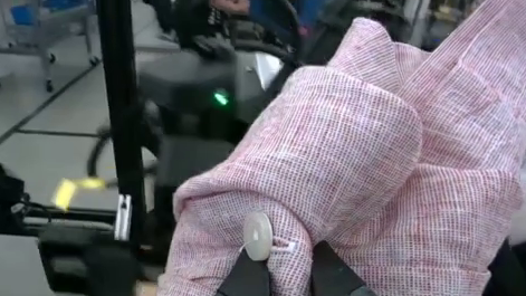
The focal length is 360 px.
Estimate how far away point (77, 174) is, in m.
2.555
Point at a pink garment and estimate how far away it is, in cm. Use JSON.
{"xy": [375, 159], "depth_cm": 9.6}
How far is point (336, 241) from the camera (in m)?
0.103
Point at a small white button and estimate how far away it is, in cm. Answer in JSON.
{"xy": [256, 227], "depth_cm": 9.3}
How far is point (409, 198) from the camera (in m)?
0.106
